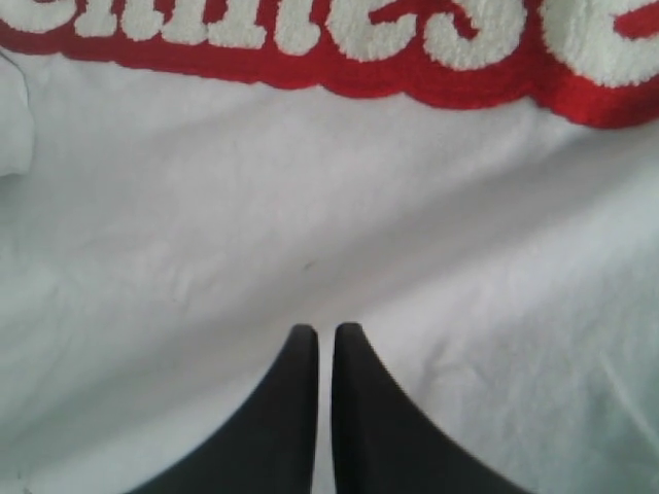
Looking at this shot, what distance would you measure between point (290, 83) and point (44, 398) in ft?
0.577

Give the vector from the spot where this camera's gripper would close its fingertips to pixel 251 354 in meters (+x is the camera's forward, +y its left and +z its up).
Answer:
(0.069, 0.028, -0.016)

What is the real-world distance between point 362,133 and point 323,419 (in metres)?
0.101

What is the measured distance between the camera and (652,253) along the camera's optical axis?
137 millimetres

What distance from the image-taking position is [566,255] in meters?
0.143

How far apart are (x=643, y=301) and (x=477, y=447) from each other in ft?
0.207

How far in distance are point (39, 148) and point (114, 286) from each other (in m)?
0.080

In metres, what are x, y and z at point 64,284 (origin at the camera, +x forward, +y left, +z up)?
(0.229, 0.118, -0.026)

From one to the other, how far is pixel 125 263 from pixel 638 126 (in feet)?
0.631

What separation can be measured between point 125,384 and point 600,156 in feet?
0.634

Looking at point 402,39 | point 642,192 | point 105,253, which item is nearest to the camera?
point 642,192

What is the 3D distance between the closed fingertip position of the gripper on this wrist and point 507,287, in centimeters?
6.2

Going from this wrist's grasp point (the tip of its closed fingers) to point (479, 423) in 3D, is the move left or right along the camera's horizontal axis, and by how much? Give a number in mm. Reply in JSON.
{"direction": "right", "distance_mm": 46}

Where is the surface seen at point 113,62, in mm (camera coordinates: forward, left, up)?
(227, 95, 73)

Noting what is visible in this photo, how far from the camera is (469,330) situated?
6.15 inches

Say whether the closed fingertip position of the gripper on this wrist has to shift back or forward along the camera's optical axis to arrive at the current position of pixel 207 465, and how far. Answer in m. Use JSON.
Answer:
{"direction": "back", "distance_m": 0.056}

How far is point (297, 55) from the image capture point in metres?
0.192

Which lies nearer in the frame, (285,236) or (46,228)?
(285,236)

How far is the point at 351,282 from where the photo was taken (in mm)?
175

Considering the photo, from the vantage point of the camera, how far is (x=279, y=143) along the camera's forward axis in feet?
0.629

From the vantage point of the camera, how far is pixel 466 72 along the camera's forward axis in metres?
0.158

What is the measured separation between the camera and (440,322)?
161mm

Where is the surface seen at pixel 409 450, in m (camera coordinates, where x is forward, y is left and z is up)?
(0.069, -0.011, -0.030)

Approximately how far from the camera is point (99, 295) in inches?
8.71

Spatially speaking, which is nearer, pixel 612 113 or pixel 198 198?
pixel 612 113

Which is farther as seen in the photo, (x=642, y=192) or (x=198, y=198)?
(x=198, y=198)

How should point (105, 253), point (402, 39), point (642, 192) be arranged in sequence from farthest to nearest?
1. point (105, 253)
2. point (402, 39)
3. point (642, 192)
